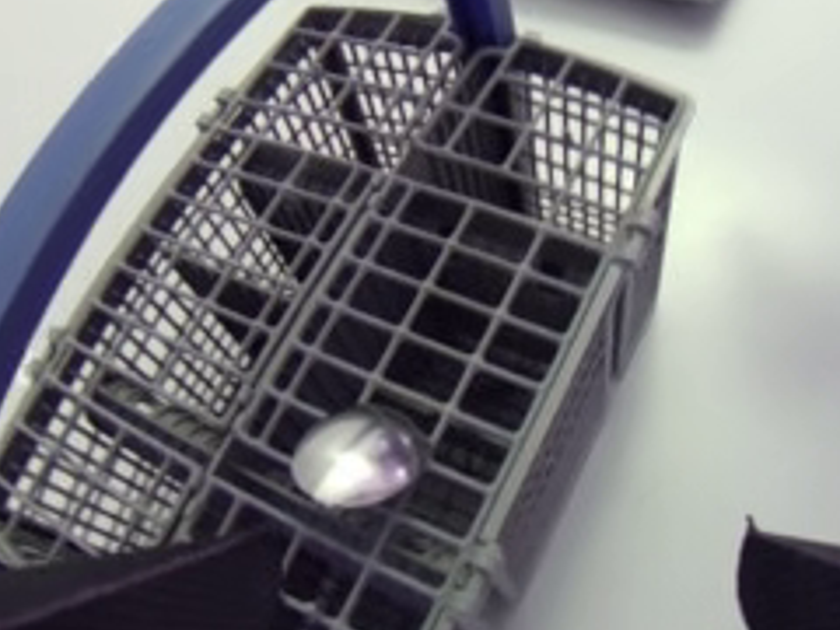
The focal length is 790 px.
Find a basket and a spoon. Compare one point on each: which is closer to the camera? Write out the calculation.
Basket: pixel (386, 253), depth ≈ 23.5 cm
Spoon: pixel (355, 463), depth ≈ 18.5 cm
Compare the depths: 18.5 < 23.5
Answer: spoon
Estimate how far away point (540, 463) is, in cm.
21.1
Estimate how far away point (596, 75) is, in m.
0.238
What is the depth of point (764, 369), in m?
0.320
